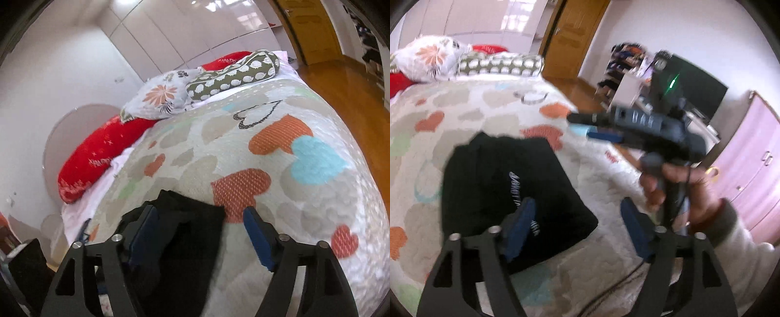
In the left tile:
(1) From the viewpoint of this shot, is the pillows at pixel (168, 95) under 30 centimeters away? Return a boolean.
Solution: false
(2) Does the gap between the lens and the spot at (154, 76) exceed 400 centimeters? Return a boolean.
Solution: false
(3) Between the spot at (150, 88) and the spot at (201, 221), what's closest to the camera?
Solution: spot at (201, 221)
(4) Estimate the true distance between the spot at (272, 238) and the pillows at pixel (168, 95). (Unit: centimeters)
Solution: 77.2
(5) Which is further off, the spot at (270, 216) or the spot at (272, 238)?
Solution: spot at (270, 216)
(6) What's the camera depth reading for the spot at (191, 77), in centimeters?
Solution: 75.4
(7) Report the point-to-point distance between the spot at (191, 77) and the spot at (98, 71). (Unit: centimeters)
Solution: 178.8
